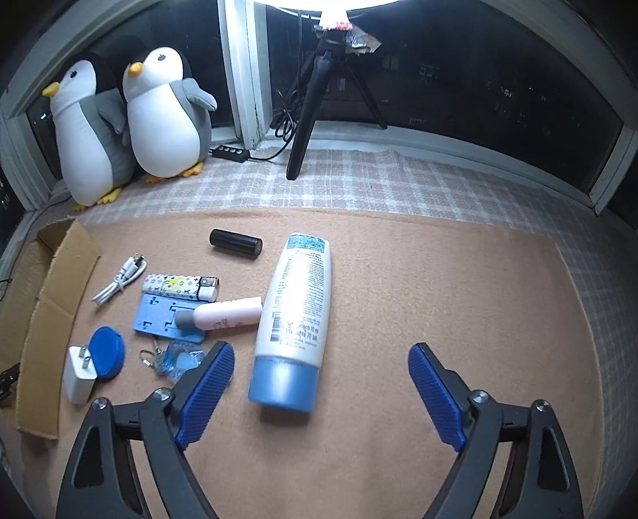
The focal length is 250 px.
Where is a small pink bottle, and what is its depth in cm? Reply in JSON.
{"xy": [227, 314], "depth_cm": 16.9}
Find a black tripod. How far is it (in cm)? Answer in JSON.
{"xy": [314, 100], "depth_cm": 22.6}
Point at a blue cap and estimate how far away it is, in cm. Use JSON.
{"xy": [284, 385], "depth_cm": 13.6}
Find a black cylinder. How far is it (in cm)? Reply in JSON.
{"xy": [236, 243], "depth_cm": 21.4}
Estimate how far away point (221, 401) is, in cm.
15.2
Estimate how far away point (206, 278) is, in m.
0.198
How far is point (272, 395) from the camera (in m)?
0.131
